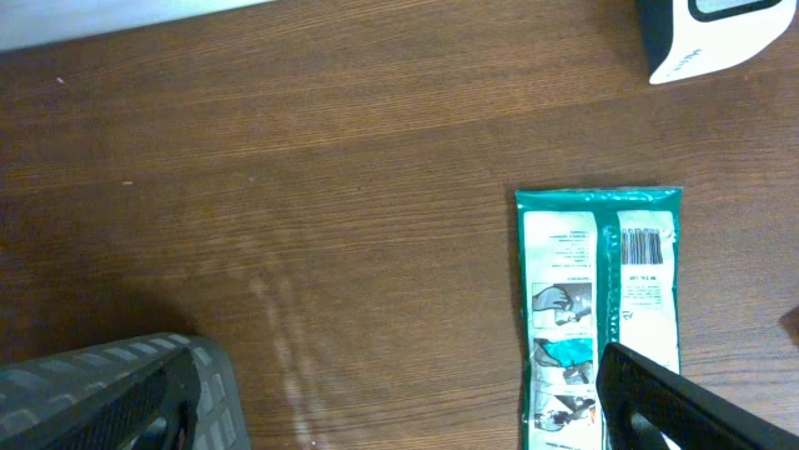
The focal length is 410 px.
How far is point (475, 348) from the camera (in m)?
0.369
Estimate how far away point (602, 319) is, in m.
0.346
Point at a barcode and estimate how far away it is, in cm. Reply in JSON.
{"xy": [639, 238], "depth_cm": 34.7}
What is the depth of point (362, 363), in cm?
37.6
